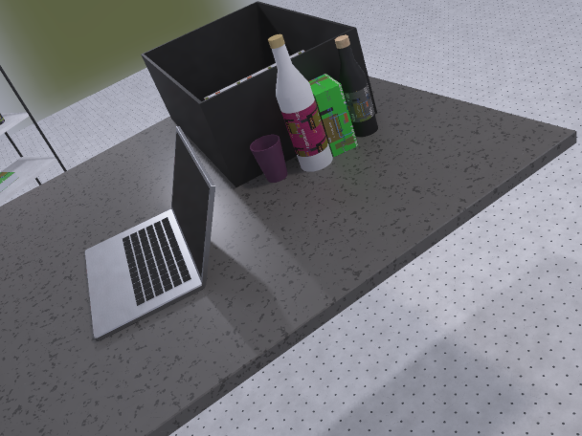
Range to the cup at [270, 157]? Answer in m.
The depth is 1.25 m.
So how far is the surface at [123, 289] from the laptop at [155, 252]? Answer in m.
~0.11 m
The bottle at [300, 111] is how far from the surface at [238, 171]? Answer in m.
Close to 0.22 m.
